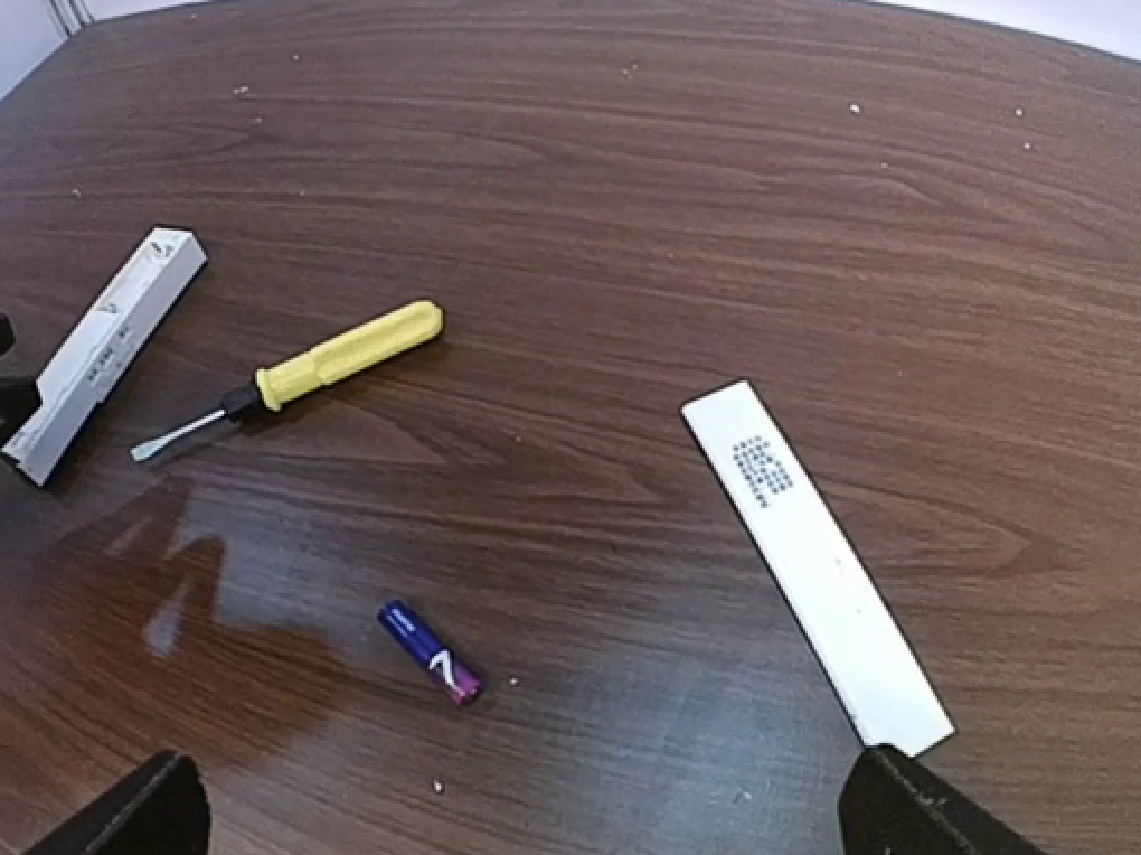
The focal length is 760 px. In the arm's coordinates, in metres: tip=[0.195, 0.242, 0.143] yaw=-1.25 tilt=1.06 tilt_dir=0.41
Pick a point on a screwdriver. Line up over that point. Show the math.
Screwdriver: pixel (410, 325)
Where the gripper would land: (603, 849)
Gap right in the image ≈ -0.066 m
Gap up in the image ≈ 0.202 m
Image right, in the arm's axes = (cos(yaw), sin(yaw)) = (cos(-1.25), sin(-1.25)) = (0.315, -0.949)
Image up, in the arm's axes = (-sin(yaw), cos(yaw)) = (0.949, 0.315)
Move = gap right × image right + gap up × image up = -0.066 × (0.315, -0.949) + 0.202 × (0.949, 0.315) = (0.171, 0.126) m
Goal = tip + move = (0.195, 0.242) + (0.171, 0.126) = (0.366, 0.368) m
Distance to move = √(0.171² + 0.126²) = 0.212 m
Lined up before the move (within 0.02 m)? 0.212 ≥ 0.02, so no
